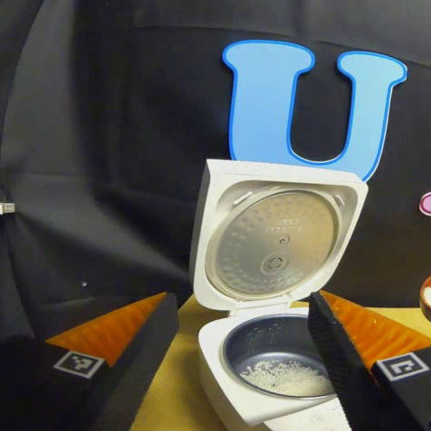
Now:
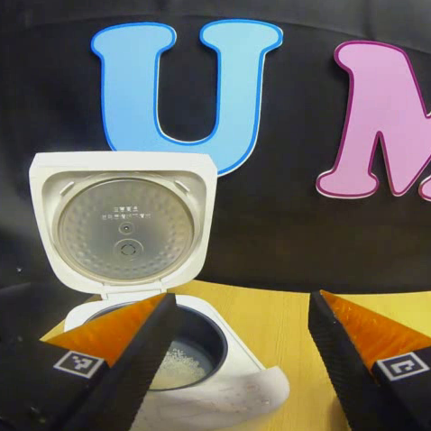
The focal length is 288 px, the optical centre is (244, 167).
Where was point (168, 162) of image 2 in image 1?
[332, 177]
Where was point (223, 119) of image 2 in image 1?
[352, 142]
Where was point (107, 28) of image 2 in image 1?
[241, 41]
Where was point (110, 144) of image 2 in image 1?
[233, 158]
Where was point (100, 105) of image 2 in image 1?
[228, 119]
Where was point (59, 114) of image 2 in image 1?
[167, 122]
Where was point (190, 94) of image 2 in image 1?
[319, 115]
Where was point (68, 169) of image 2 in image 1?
[252, 177]
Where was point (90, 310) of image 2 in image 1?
[222, 328]
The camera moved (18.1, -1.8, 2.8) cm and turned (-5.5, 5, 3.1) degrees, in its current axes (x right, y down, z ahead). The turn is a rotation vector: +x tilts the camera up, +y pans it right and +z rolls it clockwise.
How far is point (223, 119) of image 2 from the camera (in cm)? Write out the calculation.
In image 1: (352, 142)
Lens distortion: too large to triangulate
Estimated depth ≈ 46.9 cm
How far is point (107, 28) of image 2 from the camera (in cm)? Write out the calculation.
In image 1: (241, 41)
Lens distortion: too large to triangulate
Estimated depth ≈ 42.2 cm
